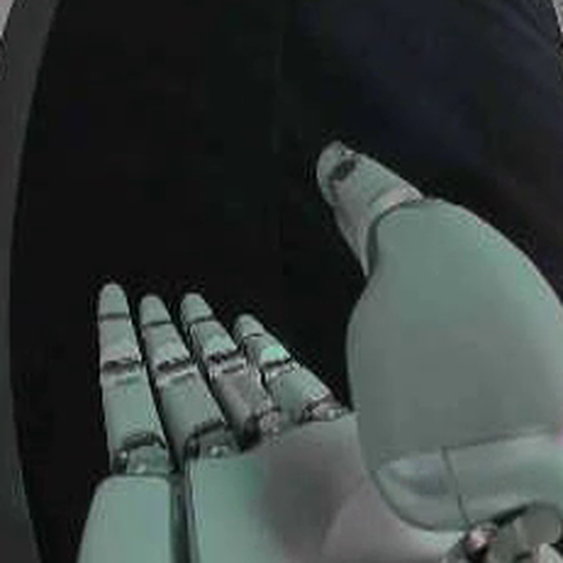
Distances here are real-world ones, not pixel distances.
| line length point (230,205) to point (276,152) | 5 in. |
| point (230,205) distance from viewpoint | 25 in. |
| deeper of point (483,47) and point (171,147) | Point (483,47). |
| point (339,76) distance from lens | 27 in. |
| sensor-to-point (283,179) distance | 26 in. |
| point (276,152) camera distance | 25 in. |
